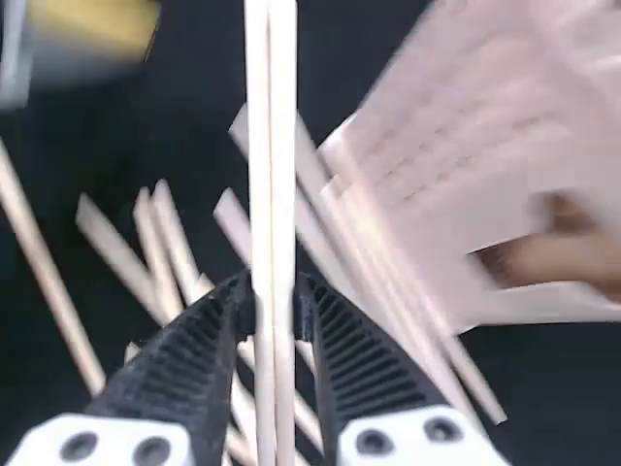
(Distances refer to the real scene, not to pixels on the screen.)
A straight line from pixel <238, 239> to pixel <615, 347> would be 24.8 centimetres long.
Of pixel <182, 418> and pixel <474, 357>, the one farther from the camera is pixel <474, 357>.
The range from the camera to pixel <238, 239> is 24.4 centimetres.
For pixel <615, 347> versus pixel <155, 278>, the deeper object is pixel <615, 347>.
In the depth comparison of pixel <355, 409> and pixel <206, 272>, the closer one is pixel <355, 409>.
